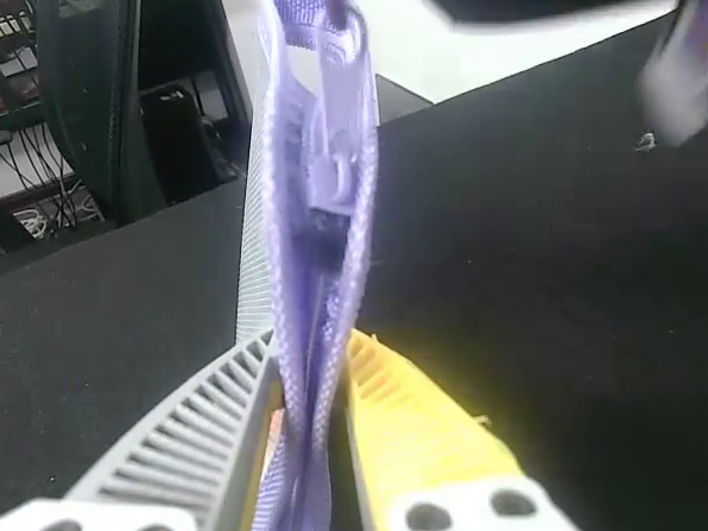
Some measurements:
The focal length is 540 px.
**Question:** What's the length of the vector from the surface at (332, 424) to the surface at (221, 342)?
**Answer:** I get 10.1 in.

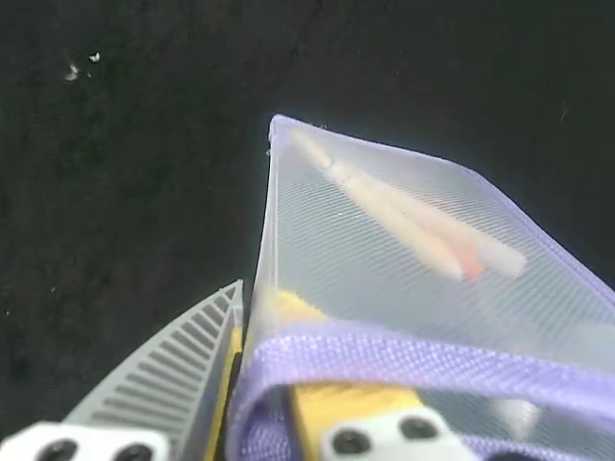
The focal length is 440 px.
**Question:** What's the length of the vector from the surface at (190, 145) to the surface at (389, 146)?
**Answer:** I get 5.0 in.

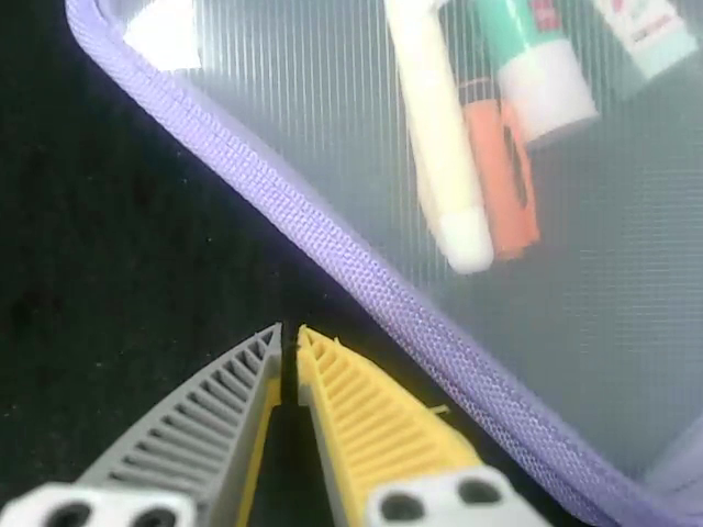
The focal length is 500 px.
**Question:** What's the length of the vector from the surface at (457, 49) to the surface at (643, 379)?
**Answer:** I get 4.3 in.

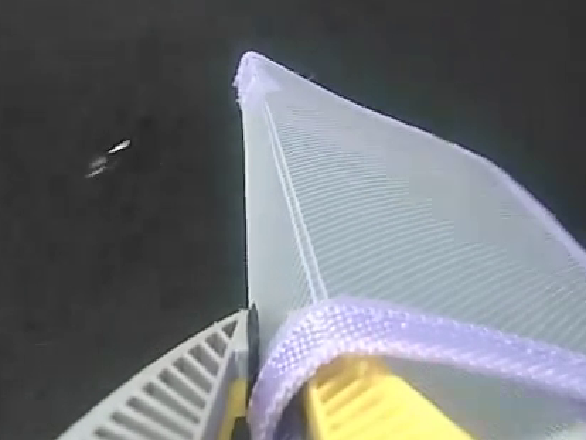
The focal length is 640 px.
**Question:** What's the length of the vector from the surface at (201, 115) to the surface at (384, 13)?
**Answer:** I get 4.2 in.

